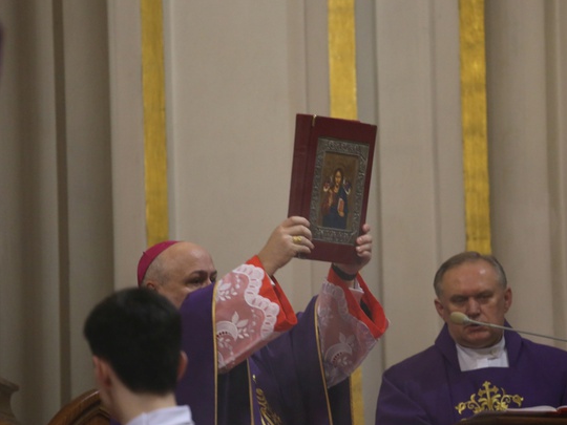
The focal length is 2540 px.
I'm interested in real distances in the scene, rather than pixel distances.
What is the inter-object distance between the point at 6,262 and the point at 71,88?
86 centimetres

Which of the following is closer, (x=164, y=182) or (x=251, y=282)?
(x=251, y=282)

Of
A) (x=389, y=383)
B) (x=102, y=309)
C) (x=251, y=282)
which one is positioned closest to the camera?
(x=102, y=309)

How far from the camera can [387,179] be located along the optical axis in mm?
11876

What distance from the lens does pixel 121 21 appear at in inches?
447

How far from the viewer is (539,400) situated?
33.3ft

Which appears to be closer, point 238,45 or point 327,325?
point 327,325

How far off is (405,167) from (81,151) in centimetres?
152

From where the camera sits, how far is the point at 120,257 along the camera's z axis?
36.2ft

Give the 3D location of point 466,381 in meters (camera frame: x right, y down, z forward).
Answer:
(0.74, 0.69, 10.30)

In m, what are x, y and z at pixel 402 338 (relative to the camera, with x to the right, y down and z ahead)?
(0.55, 0.58, 11.64)

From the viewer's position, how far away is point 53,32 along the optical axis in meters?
12.0

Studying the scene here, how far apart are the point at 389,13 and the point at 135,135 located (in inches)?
61.7

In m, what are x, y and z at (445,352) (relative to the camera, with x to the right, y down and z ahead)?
(0.67, 0.58, 10.46)

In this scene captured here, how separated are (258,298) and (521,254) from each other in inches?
175

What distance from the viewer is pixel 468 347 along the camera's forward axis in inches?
413

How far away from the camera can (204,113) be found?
37.1 feet

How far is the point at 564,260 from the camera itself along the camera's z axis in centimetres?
1217

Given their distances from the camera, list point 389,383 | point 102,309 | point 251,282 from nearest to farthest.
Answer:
point 102,309, point 251,282, point 389,383

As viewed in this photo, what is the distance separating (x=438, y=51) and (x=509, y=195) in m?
0.80

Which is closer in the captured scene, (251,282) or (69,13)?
(251,282)

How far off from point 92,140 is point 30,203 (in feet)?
1.57

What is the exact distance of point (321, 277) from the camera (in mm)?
11475
